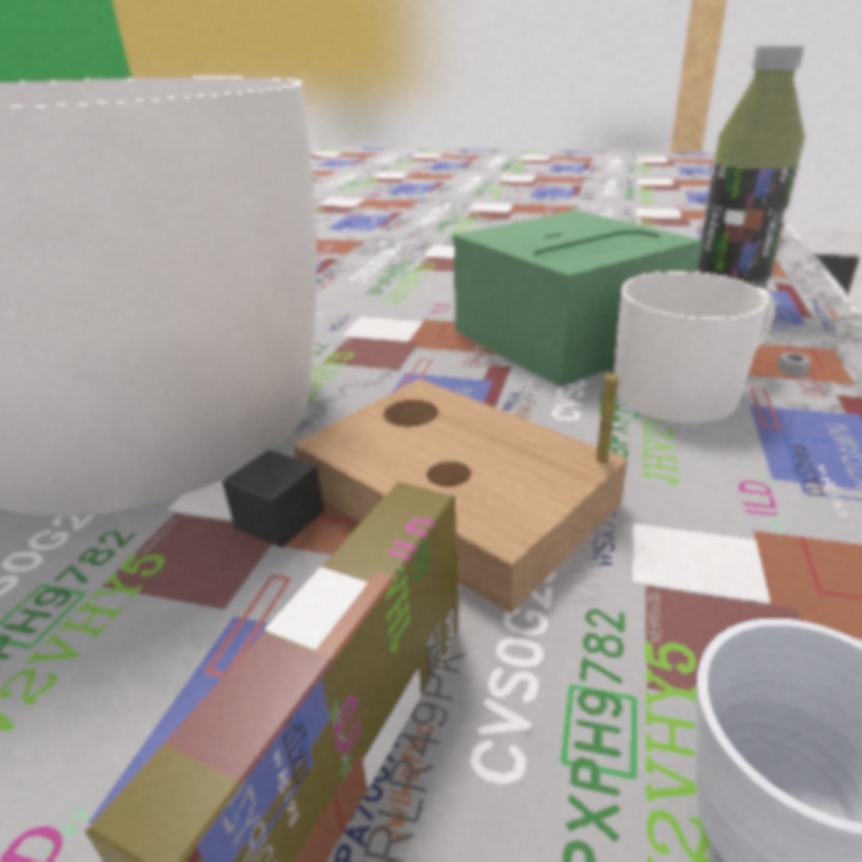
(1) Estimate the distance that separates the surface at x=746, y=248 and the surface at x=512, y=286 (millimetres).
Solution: 190
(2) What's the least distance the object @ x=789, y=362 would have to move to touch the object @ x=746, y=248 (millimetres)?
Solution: 86
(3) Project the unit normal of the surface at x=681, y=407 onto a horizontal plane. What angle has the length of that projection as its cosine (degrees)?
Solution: 4
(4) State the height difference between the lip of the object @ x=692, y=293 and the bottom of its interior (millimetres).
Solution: 59
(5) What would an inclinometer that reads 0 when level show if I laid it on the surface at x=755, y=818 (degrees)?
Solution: 82
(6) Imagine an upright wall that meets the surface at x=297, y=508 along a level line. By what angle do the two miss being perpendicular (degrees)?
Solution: 90
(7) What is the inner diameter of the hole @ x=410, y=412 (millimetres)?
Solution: 28
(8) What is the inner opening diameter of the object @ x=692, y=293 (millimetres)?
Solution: 74
